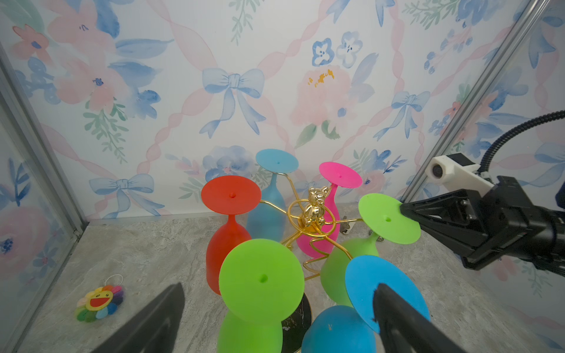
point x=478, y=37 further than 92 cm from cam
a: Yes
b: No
b: No
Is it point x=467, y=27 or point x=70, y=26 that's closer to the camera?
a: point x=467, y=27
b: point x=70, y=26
b: point x=70, y=26
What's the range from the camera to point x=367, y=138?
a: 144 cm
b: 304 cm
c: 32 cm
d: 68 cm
d: 68 cm
